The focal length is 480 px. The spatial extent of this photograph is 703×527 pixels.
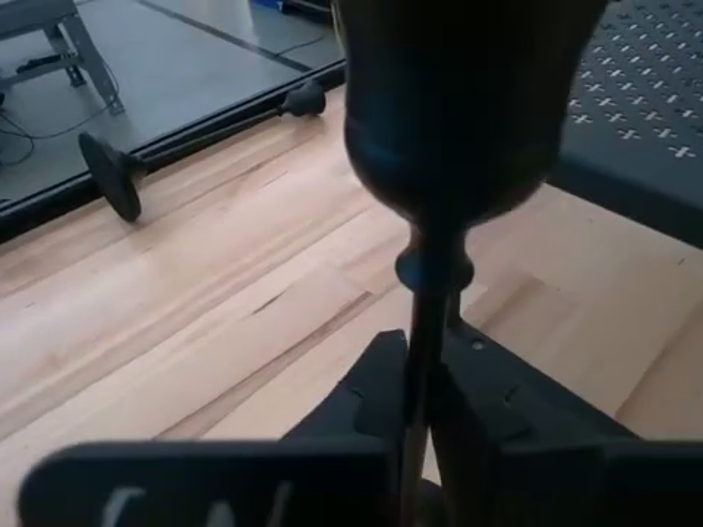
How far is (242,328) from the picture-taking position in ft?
0.957

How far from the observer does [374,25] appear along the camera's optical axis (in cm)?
6.0

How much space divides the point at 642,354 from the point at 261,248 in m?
0.249

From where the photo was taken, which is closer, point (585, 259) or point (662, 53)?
point (662, 53)

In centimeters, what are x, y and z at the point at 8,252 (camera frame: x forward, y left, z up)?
(36.0, 25.3, 0.8)

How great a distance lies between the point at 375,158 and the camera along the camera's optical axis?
0.069 m

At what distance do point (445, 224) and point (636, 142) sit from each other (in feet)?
0.386

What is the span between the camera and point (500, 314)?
0.282 m

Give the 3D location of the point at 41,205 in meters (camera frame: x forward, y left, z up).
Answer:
(0.380, 0.241, 0.045)

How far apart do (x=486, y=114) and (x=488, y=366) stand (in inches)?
1.70

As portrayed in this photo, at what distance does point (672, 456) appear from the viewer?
3.4cm

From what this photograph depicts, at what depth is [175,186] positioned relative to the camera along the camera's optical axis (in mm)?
403

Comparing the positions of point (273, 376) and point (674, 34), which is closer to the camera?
point (674, 34)

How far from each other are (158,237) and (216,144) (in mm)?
126

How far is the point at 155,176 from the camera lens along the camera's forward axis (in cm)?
41.5

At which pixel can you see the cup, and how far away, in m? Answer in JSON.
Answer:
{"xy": [459, 103], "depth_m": 0.060}

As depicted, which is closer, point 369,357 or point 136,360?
point 369,357

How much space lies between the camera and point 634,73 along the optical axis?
18.3 cm
